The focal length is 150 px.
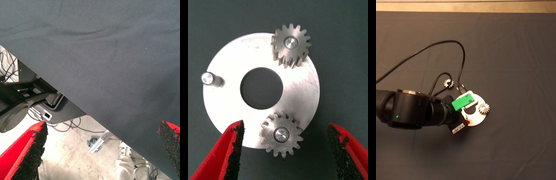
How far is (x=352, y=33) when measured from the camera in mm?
190

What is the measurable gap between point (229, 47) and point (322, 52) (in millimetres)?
114

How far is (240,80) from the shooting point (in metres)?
0.17

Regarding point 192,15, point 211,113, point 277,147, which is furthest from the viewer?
point 192,15

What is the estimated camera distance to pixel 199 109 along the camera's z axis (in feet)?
0.54

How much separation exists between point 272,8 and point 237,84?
0.358 feet

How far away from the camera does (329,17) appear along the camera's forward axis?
191 mm

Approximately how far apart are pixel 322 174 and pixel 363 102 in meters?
0.10

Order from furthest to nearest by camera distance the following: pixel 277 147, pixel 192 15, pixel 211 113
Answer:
pixel 192 15 → pixel 211 113 → pixel 277 147

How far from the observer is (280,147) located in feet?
0.45

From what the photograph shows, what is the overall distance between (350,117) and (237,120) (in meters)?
0.13

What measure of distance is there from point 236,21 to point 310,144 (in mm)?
175

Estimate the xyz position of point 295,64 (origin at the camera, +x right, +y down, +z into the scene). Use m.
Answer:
(0.020, -0.029, 0.168)

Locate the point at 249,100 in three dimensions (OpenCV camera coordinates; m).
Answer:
(-0.034, 0.012, 0.170)

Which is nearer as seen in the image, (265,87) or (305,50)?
(305,50)

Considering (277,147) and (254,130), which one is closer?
(277,147)

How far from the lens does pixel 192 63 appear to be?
172 mm

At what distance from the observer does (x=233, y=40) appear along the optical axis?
17.0 cm

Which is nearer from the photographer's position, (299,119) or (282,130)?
(282,130)

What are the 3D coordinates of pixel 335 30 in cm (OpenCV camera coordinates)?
(7.4, -7.6, 18.9)

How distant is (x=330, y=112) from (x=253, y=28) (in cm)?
13.9

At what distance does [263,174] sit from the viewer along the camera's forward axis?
0.16m

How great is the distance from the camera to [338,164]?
0.269 feet
